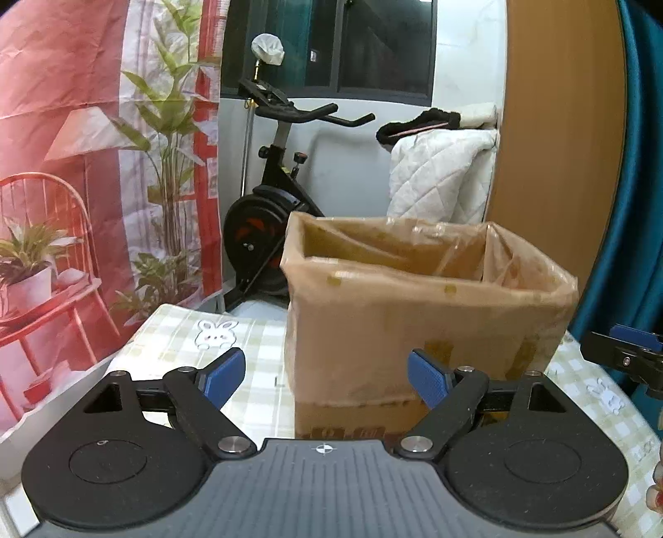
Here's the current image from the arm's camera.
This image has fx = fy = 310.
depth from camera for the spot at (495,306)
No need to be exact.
22 centimeters
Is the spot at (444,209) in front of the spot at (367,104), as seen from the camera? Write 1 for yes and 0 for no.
1
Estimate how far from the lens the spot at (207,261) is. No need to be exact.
104 centimeters
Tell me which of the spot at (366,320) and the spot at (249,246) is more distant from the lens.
the spot at (249,246)
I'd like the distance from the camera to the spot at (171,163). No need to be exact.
79 centimeters
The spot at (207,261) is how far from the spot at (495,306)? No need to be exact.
99 centimeters
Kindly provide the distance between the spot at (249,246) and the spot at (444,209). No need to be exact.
84 centimeters
